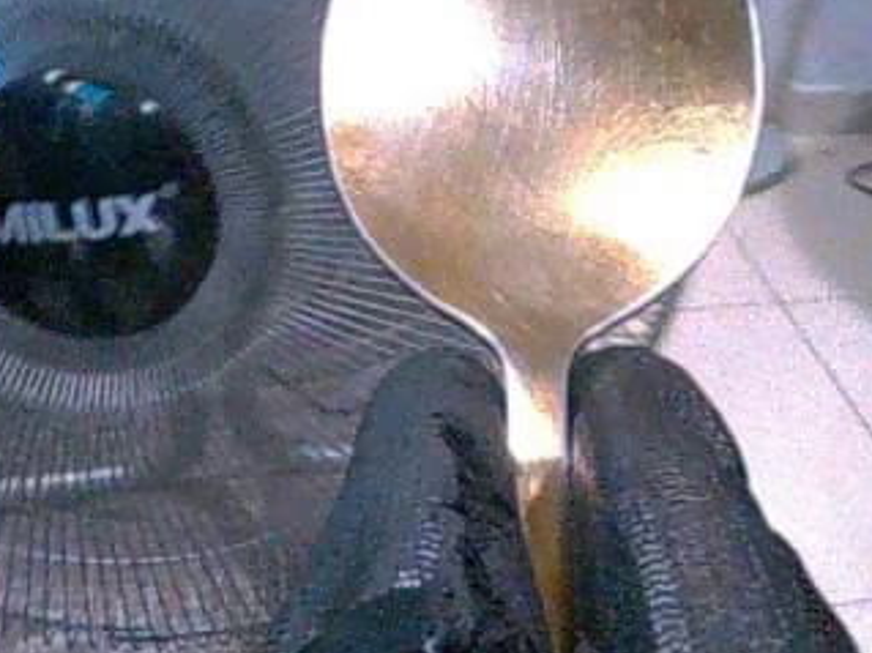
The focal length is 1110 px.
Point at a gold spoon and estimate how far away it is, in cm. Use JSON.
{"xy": [539, 56], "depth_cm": 11.5}
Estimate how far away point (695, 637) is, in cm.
6.0
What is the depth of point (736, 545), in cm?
6.7
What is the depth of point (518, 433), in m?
0.10
